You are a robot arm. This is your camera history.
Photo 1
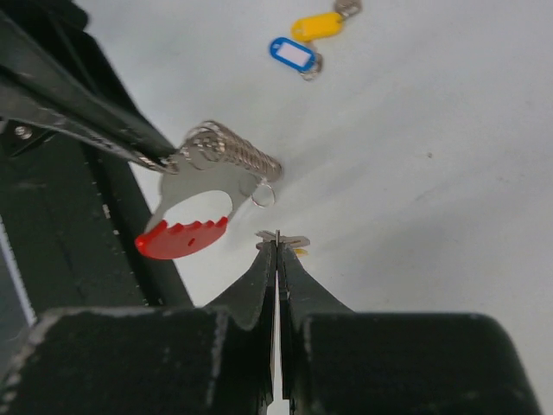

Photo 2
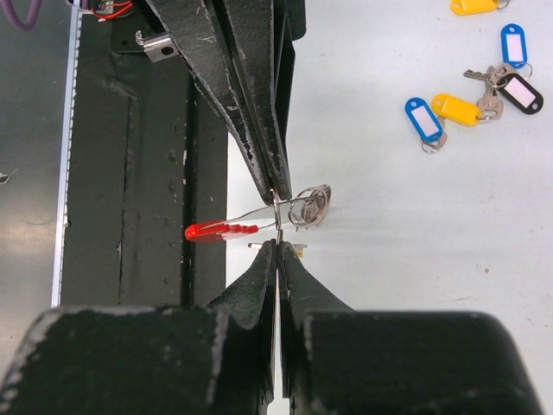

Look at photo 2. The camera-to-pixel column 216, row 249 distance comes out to 0.33 m.
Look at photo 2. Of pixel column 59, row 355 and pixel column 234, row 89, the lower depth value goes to pixel column 59, row 355.
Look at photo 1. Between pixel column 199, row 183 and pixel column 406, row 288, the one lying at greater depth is pixel column 406, row 288.
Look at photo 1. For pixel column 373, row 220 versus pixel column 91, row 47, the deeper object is pixel column 373, row 220.
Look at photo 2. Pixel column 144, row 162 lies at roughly 0.34 m from the camera.
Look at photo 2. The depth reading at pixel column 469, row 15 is 0.34 m.
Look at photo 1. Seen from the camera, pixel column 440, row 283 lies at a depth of 0.27 m.
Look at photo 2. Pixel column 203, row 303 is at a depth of 0.33 m.
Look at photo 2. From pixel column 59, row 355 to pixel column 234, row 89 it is 0.11 m.
